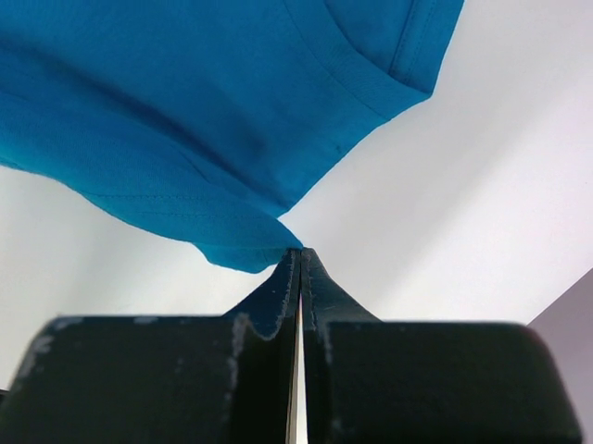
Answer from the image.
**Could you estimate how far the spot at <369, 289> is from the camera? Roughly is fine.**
0.28 m

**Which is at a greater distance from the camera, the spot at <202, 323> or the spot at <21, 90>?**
The spot at <21, 90>

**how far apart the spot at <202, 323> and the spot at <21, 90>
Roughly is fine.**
0.19 m

